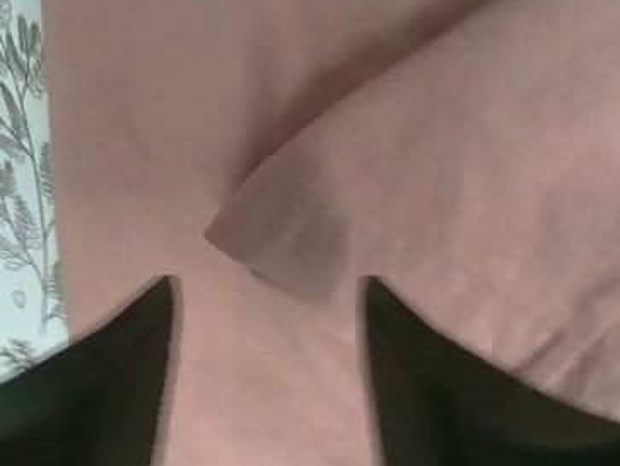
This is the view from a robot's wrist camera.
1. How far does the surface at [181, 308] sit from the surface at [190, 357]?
2.0 cm.
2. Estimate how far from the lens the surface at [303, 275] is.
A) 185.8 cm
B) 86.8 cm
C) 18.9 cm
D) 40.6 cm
C
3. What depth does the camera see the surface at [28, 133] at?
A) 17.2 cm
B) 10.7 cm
A
